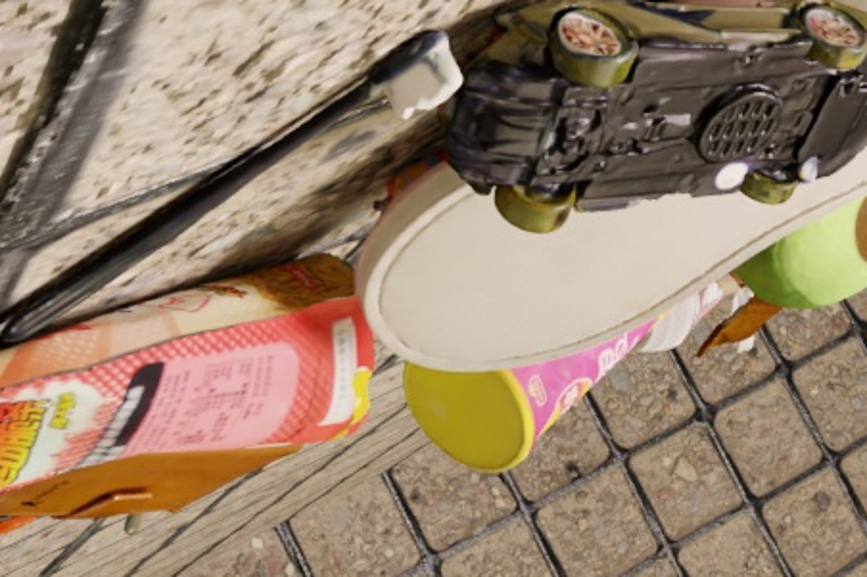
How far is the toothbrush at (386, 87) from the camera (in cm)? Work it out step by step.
Edges: (0, 343), (450, 40)
Real size across the line of sight ≈ 16.3 cm
Apparent size = sqrt((450 - 0)^2 + (343 - 40)^2) = 543 px
Focal length ≈ 1760 px
Depth = focal length * real size / apparent size = 1760 * 16.3 / 543 = 52.8 cm
